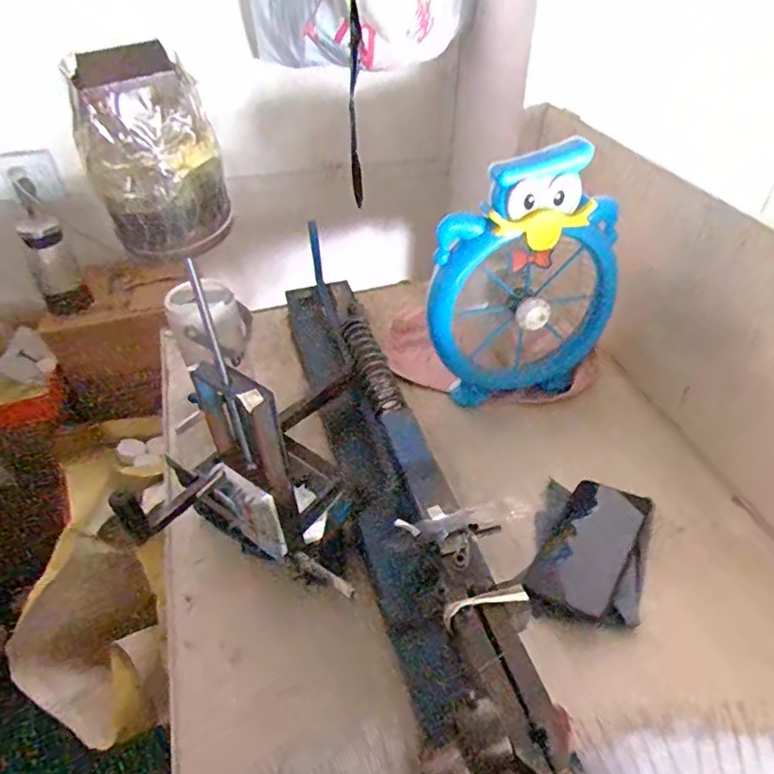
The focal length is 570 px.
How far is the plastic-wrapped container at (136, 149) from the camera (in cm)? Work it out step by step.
Endpoints: (111, 47), (189, 257)
True size ≈ 10.7 cm
Apparent size = √((189 - 111)² + (257 - 47)²) = 224 px
Distance from the camera = focal length × true size / apparent size = 570 × 10.7 / 224 = 27.2 cm
